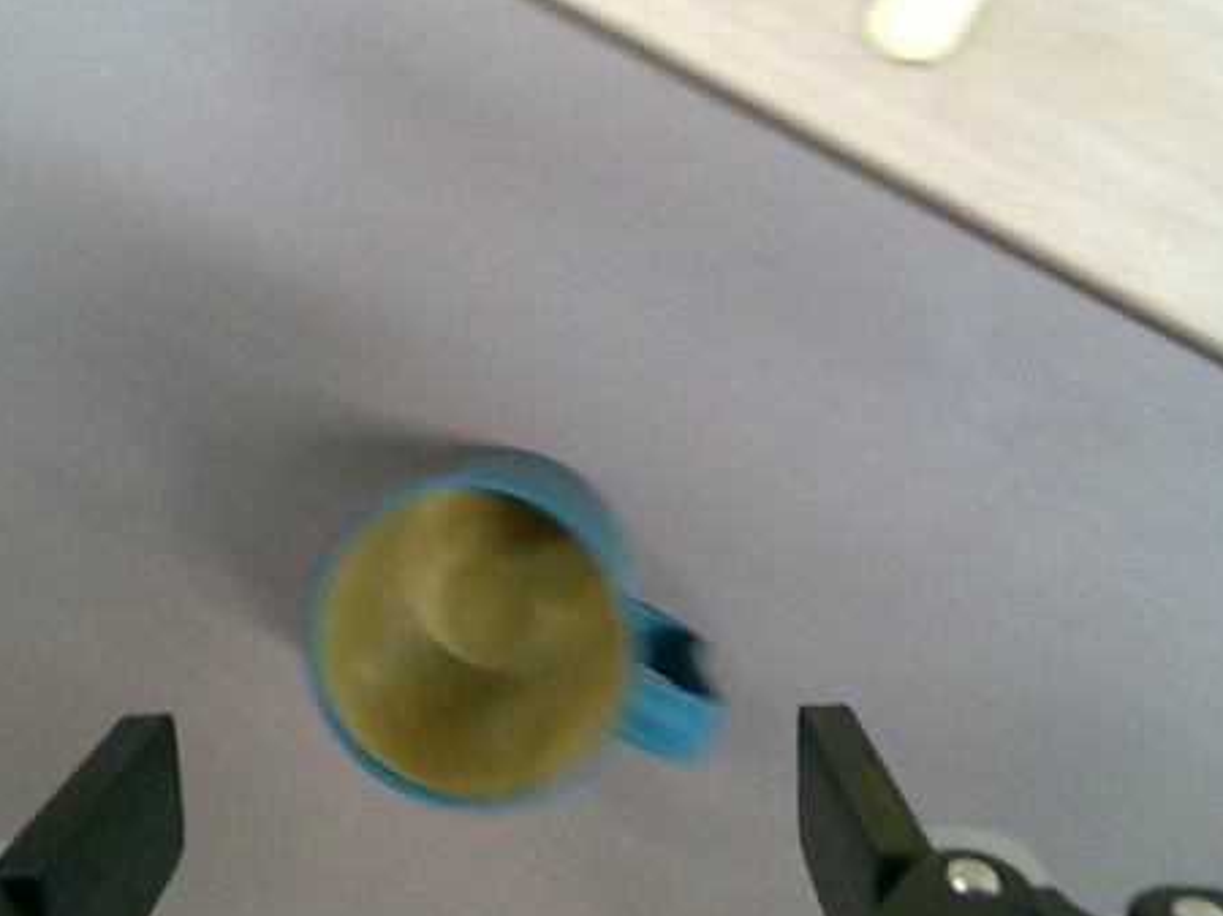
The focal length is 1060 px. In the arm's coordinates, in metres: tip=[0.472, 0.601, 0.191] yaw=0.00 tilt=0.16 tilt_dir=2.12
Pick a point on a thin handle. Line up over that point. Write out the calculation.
Thin handle: pixel (922, 12)
Where the gripper would land: (572, 538)
Offset right in the picture ≈ 0.111 m
Offset up in the picture ≈ 0.162 m
Picture right, in the arm's axes = (cos(yaw), sin(yaw)) = (cos(0.00), sin(0.00)) = (1.000, 0.000)
Picture up, in the arm's axes = (-sin(yaw), cos(yaw)) = (0.000, 1.000)
Move = offset right × picture right + offset up × picture up = 0.111 × (1.000, 0.000) + 0.162 × (0.000, 1.000) = (0.111, 0.162) m
Goal = tip + move = (0.472, 0.601) + (0.111, 0.162) = (0.583, 0.763) m
Distance to move = √(0.111² + 0.162²) = 0.196 m
Lined up to begin with (within 0.02 m)? 0.196 ≥ 0.02, so no
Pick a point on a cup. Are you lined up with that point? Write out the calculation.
Cup: pixel (482, 642)
Where the gripper would land: (572, 538)
Offset right in the picture ≈ -0.031 m
Offset up in the picture ≈ -0.035 m
Picture right, in the arm's axes = (cos(yaw), sin(yaw)) = (cos(0.00), sin(0.00)) = (1.000, 0.000)
Picture up, in the arm's axes = (-sin(yaw), cos(yaw)) = (0.000, 1.000)
Move = offset right × picture right + offset up × picture up = -0.031 × (1.000, 0.000) + (-0.035) × (0.000, 1.000) = (-0.031, -0.035) m
Goal = tip + move = (0.472, 0.601) + (-0.031, -0.035) = (0.441, 0.566) m
Distance to move = √((-0.031)² + (-0.035)²) = 0.047 m
Lined up (within 0.02 m)? 0.047 ≥ 0.02, so no
